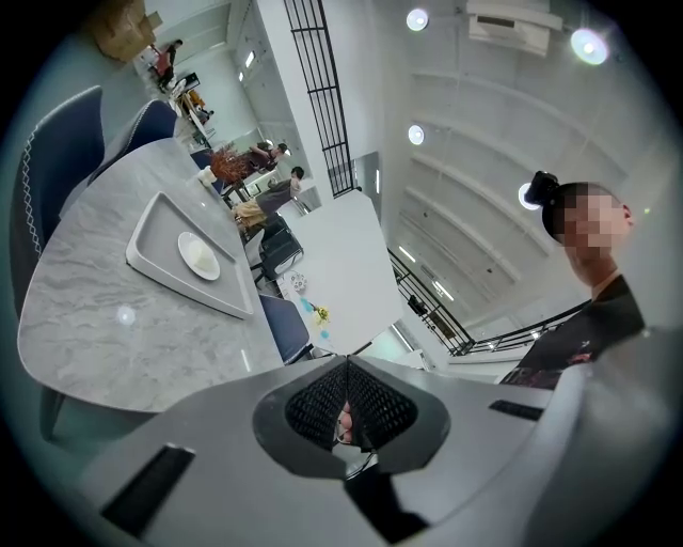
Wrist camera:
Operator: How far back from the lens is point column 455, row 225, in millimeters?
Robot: Approximately 4439 mm.
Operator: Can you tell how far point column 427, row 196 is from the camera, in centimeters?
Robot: Approximately 480.7 cm.
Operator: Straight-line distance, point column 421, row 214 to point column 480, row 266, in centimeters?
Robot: Approximately 276.0 cm.
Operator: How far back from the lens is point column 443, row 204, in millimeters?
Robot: Approximately 4452 mm.
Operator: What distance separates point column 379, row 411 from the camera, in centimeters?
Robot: Approximately 7.2 cm.
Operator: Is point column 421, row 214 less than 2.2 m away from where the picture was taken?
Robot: No.
